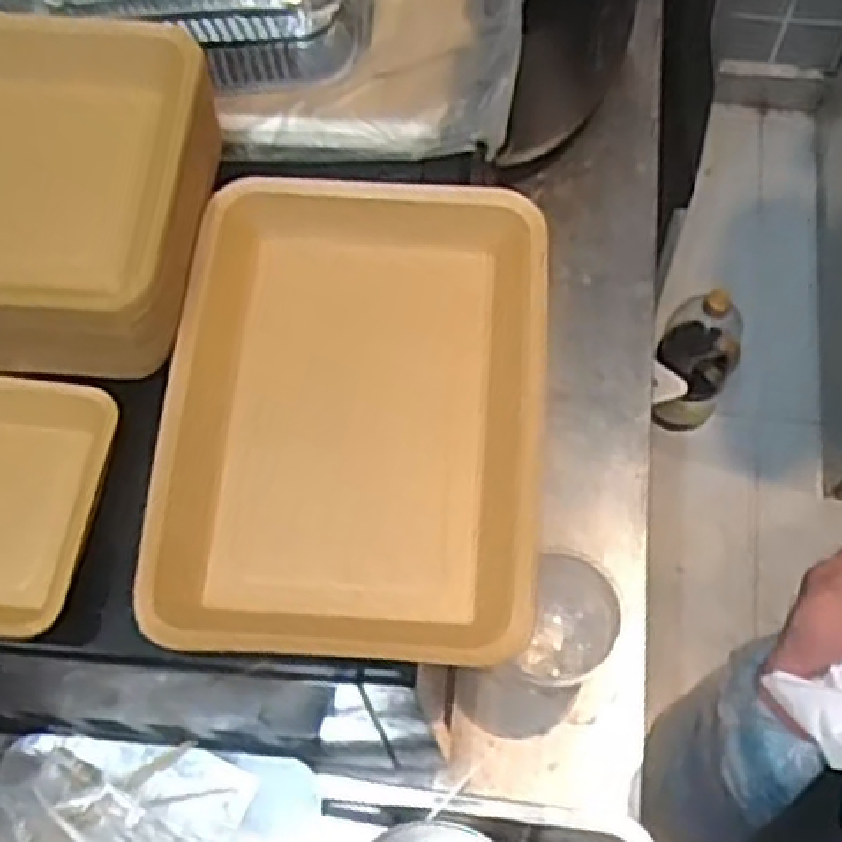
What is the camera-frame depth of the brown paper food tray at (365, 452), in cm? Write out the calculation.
Opposite edges: (338, 182), (338, 658)
Physical size parallel to the image plane ~ 23.2 cm
Apparent size = 658 - 182 = 476 px
Focal length ~ 1090 px
Depth = focal length * physical size / apparent size = 1090 * 23.2 / 476 = 53.1 cm
